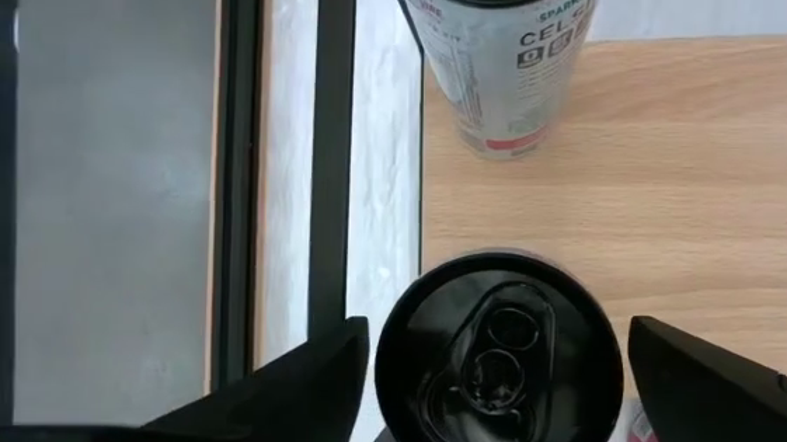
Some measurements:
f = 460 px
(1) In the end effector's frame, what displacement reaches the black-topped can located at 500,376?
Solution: 0.0 cm right; 0.3 cm down; 1.3 cm back.
